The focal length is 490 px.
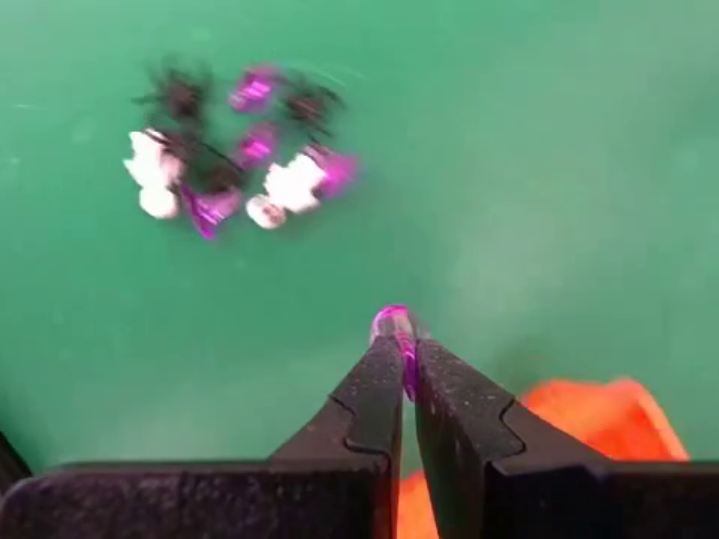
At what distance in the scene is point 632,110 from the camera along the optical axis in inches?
8.81

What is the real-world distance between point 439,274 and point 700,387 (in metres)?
0.14

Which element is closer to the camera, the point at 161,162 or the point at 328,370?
the point at 161,162

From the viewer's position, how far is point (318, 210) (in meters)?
0.22

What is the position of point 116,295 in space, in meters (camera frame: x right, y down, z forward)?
(-0.107, 0.012, 0.214)

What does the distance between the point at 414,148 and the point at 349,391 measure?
161 mm

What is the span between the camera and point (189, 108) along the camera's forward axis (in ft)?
0.68

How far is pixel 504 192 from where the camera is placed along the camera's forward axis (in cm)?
22.2

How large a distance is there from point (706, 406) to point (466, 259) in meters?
0.14

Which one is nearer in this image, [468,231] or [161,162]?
[161,162]

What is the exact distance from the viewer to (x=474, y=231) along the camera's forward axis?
0.731ft

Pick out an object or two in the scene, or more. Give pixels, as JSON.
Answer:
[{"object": "tiny pinkish-purple trinket", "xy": [393, 325]}]

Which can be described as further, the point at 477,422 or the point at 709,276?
the point at 709,276

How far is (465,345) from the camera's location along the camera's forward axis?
0.742 ft

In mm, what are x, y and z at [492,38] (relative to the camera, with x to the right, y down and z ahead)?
(60, -104, 217)

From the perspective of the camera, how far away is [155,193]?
0.20 metres

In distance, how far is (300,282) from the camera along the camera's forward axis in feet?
0.72

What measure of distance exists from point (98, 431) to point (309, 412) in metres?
0.10
